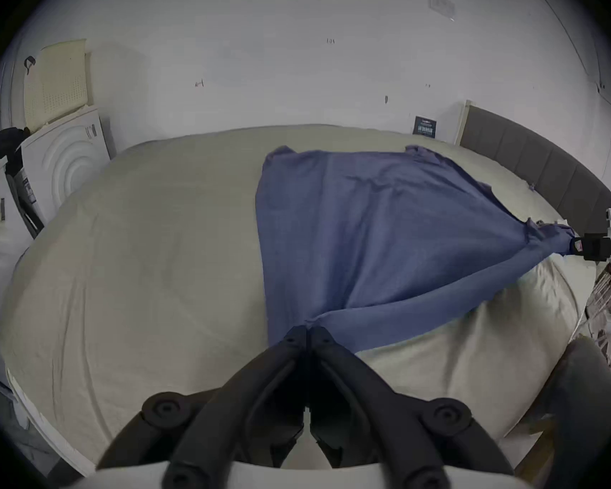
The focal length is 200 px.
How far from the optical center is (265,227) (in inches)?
10.56

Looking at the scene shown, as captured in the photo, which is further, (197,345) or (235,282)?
(235,282)

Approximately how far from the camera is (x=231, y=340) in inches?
6.50

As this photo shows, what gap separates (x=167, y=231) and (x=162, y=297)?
0.118 metres

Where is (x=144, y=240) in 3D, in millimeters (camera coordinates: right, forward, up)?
(-249, 249, 6)

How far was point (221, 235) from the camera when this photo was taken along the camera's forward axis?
260 millimetres

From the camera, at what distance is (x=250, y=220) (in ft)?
0.930

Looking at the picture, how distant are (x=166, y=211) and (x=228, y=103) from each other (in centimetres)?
83.6

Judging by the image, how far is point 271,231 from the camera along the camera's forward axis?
0.261 metres

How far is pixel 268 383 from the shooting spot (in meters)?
0.064

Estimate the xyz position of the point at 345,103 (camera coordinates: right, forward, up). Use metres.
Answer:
(0.208, 0.890, 0.743)

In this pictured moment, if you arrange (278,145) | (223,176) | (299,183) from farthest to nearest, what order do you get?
(278,145)
(223,176)
(299,183)

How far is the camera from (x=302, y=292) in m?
0.194

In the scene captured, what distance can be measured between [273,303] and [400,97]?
126.6 centimetres

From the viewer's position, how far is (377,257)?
224 mm

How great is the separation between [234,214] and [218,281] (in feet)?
0.393

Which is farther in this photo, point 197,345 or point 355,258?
point 355,258

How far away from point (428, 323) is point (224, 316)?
197 millimetres

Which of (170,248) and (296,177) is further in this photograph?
(296,177)

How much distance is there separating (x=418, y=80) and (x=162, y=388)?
4.928ft

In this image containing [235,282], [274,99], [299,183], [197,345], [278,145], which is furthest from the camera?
[274,99]

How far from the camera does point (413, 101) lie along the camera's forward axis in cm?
89.0

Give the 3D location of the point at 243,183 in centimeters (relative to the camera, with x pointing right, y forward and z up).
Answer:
(-11.9, 36.4, 11.6)
